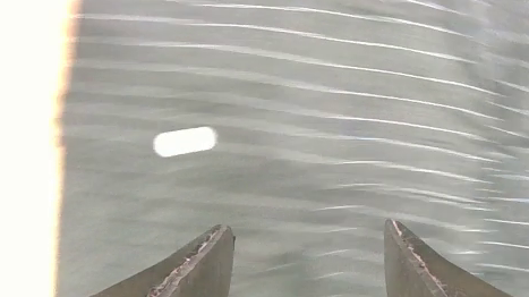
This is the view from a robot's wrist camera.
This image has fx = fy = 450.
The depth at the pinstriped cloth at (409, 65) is 26cm.
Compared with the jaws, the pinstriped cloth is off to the right.
